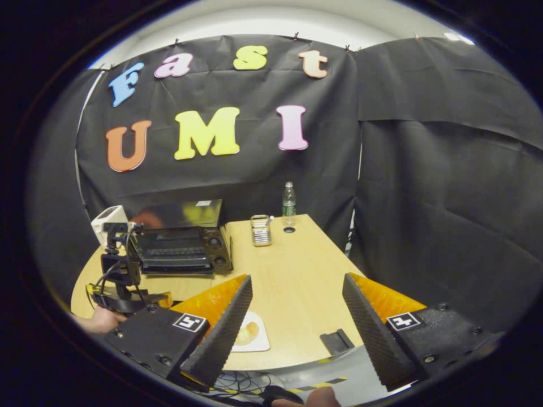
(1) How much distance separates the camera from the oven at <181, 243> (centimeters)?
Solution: 57.6 cm
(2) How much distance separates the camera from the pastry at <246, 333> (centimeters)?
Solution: 30.5 cm
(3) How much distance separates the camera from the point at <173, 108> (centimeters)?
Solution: 76.8 cm
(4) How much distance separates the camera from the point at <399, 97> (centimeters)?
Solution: 63.9 cm
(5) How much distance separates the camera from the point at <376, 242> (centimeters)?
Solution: 101.8 cm
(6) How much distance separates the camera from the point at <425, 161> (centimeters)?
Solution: 61.1 cm
